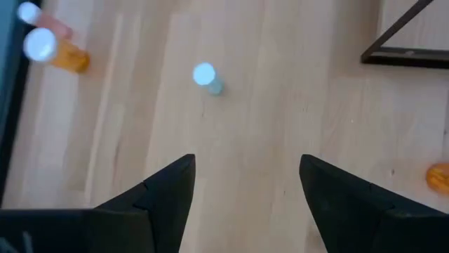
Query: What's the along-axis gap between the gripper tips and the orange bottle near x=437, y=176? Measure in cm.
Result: 13 cm
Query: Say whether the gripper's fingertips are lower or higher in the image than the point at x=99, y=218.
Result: Higher
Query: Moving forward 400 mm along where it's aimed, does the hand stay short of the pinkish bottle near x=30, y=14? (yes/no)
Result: No
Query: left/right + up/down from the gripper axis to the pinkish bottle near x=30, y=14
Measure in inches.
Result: Left 11 in, up 4 in
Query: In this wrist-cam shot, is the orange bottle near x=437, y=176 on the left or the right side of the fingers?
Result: Right
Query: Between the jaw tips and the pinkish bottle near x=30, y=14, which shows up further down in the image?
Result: The jaw tips
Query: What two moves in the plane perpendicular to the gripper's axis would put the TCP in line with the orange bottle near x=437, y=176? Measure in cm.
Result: Right 23 cm, down 9 cm
